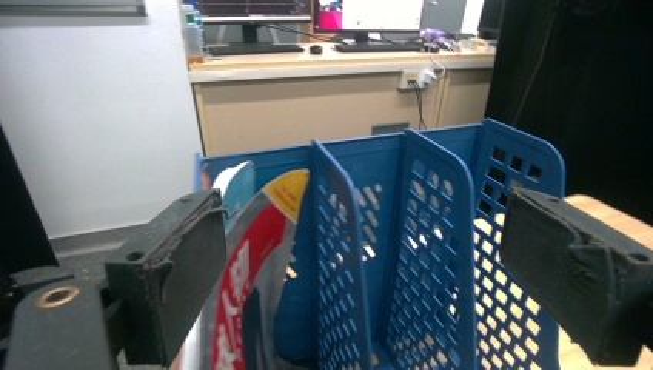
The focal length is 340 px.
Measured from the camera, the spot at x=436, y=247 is 27 centimetres away.
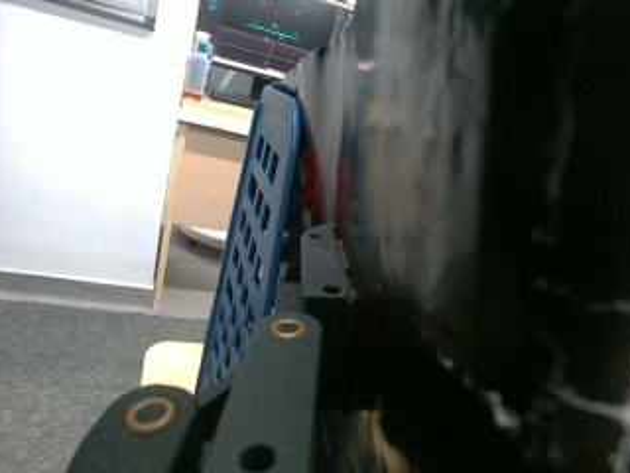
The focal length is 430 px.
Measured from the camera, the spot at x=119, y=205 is 137 centimetres away.
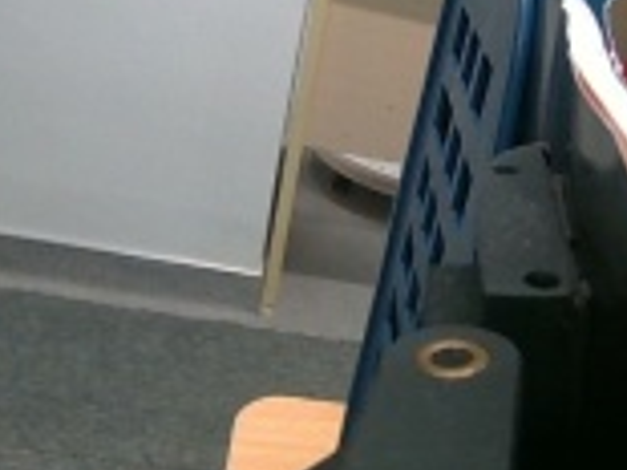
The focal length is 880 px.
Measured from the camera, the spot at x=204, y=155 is 153 centimetres away.
